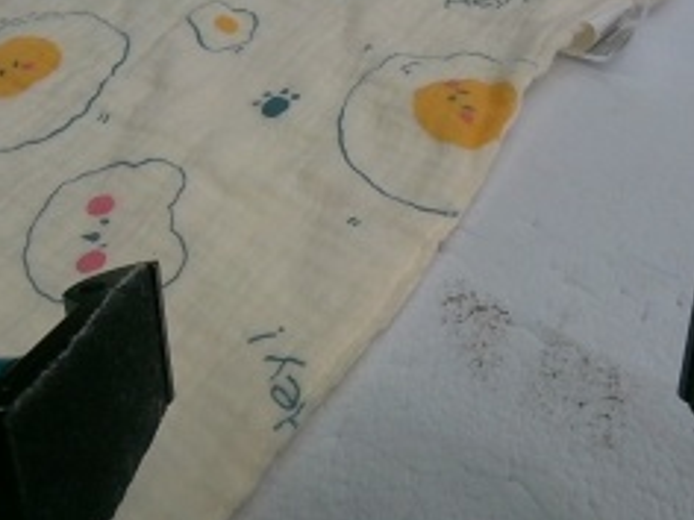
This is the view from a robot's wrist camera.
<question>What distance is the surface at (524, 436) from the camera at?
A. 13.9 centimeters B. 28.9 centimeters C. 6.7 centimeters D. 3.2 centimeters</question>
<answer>A.</answer>
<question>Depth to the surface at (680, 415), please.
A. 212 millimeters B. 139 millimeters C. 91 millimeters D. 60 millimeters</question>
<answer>B.</answer>
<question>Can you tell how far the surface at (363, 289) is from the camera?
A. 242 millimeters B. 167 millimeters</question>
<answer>B.</answer>
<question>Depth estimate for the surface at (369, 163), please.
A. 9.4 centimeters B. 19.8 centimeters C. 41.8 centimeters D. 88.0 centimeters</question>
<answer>B.</answer>
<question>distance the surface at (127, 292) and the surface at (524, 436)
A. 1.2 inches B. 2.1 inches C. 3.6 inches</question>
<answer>C.</answer>
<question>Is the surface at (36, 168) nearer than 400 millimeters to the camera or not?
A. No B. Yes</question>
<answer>B.</answer>
